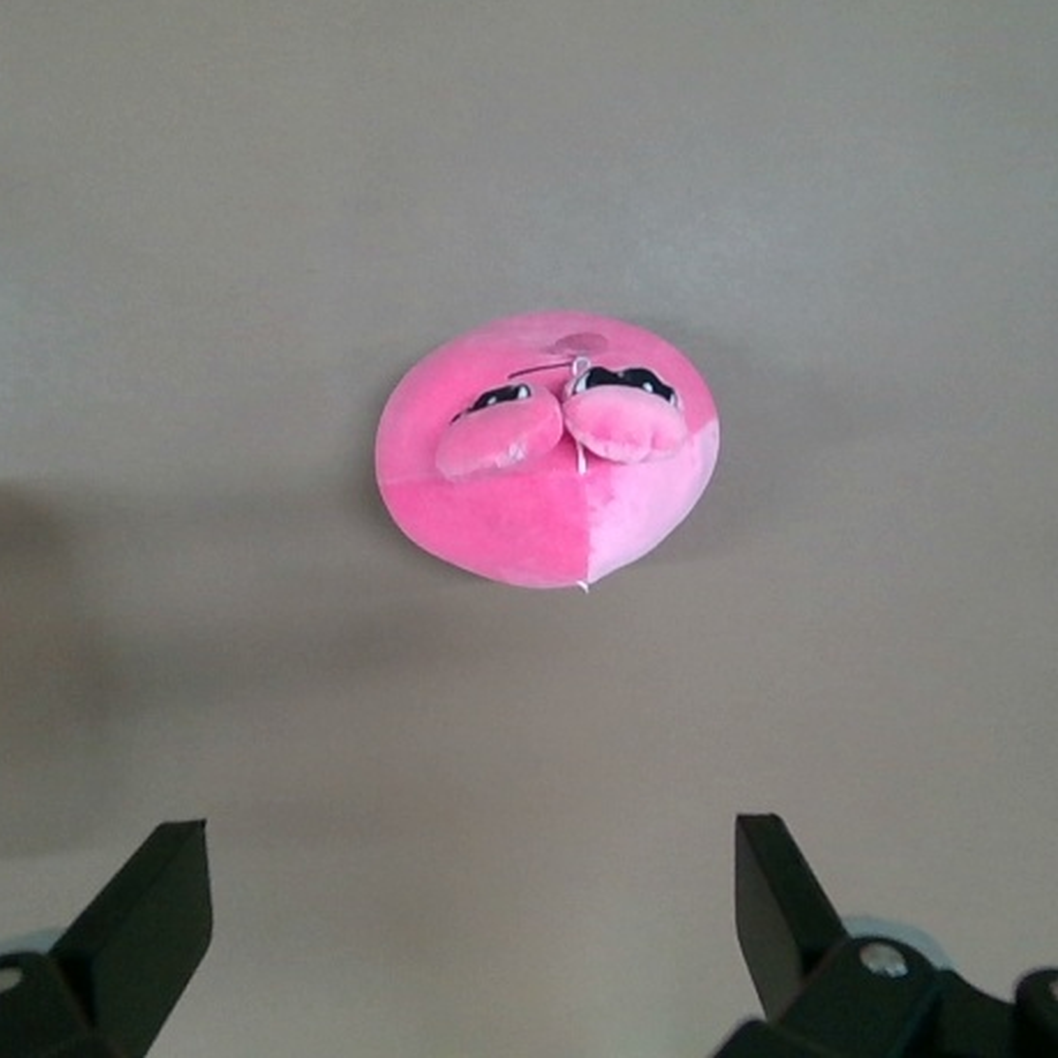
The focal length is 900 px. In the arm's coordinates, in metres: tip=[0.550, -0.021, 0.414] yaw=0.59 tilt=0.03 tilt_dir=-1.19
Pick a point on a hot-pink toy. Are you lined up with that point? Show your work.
Hot-pink toy: at (545, 448)
Going straight down, the gripper lands at: (509, 547)
Offset right in the image ~ 0.017 m
Offset up in the image ~ 0.052 m
Image right, in the arm's axes = (cos(yaw), sin(yaw)) = (cos(0.59), sin(0.59)) = (0.831, 0.556)
Image up, in the arm's axes = (-sin(yaw), cos(yaw)) = (-0.556, 0.831)
Move = offset right * image right + offset up * image up = 0.017 * (0.831, 0.556) + 0.052 * (-0.556, 0.831) = (-0.015, 0.053) m
Goal = tip + move = (0.550, -0.021) + (-0.015, 0.053) = (0.535, 0.032) m
Length of the move = sqrt((-0.015)**2 + 0.053**2) = 0.055 m
Lined up (within 0.02 m)? 0.055 >= 0.02, so no
